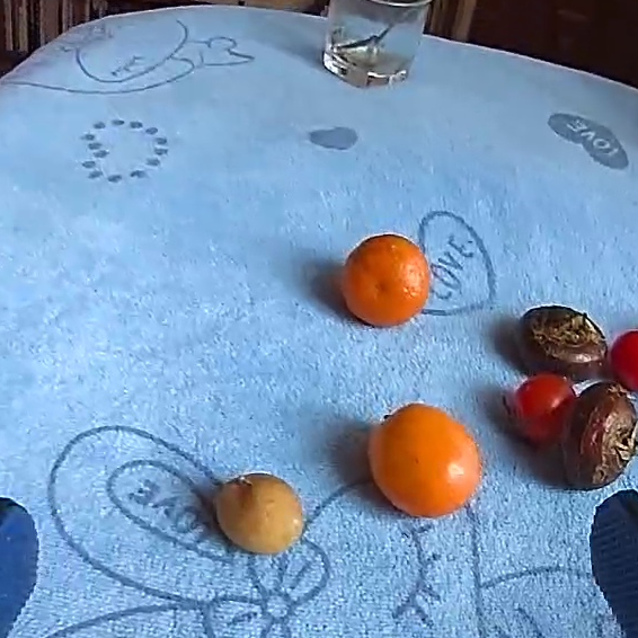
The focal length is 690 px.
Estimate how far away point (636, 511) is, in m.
0.095
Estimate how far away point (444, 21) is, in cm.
190.7
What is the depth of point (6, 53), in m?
2.239
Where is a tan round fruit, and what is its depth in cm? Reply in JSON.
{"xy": [260, 517], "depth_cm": 20.6}
